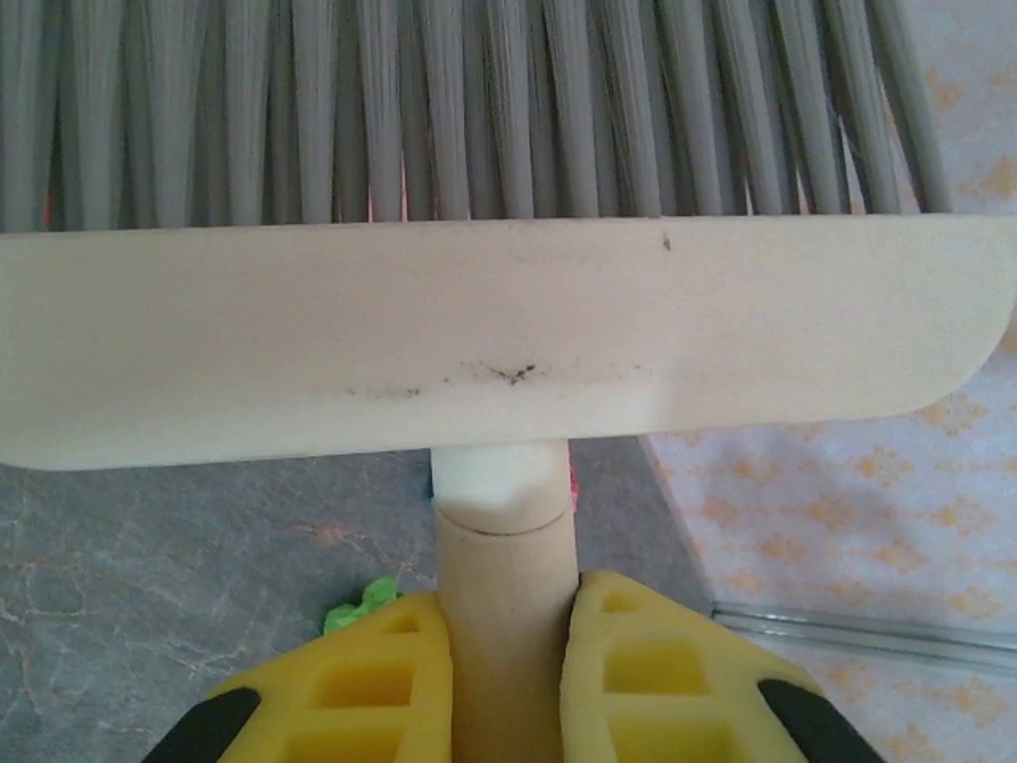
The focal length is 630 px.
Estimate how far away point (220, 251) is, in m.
0.07
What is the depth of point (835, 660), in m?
0.79
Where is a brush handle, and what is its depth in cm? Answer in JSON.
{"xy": [501, 596], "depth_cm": 8.1}
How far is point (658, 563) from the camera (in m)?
0.71
